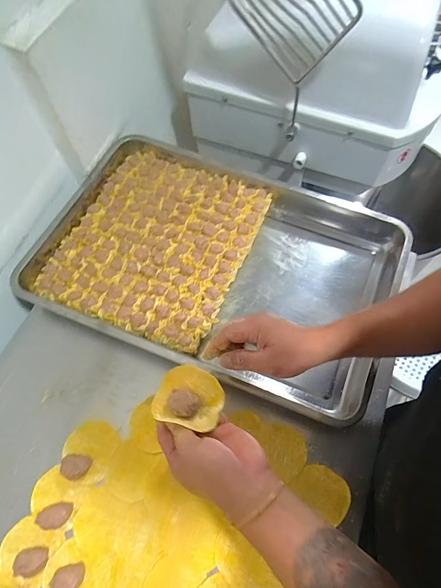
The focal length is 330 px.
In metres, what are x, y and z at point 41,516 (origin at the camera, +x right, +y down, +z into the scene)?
(-0.242, 0.305, 0.437)

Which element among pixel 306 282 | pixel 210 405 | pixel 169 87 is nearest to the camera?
pixel 210 405

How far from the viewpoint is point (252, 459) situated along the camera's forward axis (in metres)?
0.332

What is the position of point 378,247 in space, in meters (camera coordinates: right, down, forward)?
(0.303, -0.084, 0.628)

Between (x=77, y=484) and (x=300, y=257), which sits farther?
(x=300, y=257)

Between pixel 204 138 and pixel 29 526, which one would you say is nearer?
pixel 29 526

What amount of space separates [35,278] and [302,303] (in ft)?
1.505

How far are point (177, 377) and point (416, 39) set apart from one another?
2.196ft

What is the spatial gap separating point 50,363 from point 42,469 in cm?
18.2

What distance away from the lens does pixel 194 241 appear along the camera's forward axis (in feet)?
2.034

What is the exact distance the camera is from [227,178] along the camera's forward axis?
0.680m

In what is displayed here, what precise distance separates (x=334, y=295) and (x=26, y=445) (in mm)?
556

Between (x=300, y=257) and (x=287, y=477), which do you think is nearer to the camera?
(x=287, y=477)

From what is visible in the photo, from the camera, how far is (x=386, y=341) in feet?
1.292

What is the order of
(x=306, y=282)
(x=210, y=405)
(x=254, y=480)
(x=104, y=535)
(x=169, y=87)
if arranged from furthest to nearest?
(x=169, y=87) → (x=306, y=282) → (x=104, y=535) → (x=210, y=405) → (x=254, y=480)

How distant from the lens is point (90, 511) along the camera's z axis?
0.438m

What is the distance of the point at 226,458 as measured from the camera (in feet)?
1.068

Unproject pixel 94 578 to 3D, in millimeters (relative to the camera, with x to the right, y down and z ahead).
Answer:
(-161, 368, 398)

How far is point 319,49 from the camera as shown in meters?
0.593

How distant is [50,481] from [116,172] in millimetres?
556

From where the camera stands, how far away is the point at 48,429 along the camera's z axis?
0.527 meters

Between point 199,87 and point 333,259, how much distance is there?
0.449m

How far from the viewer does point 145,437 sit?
49.1cm
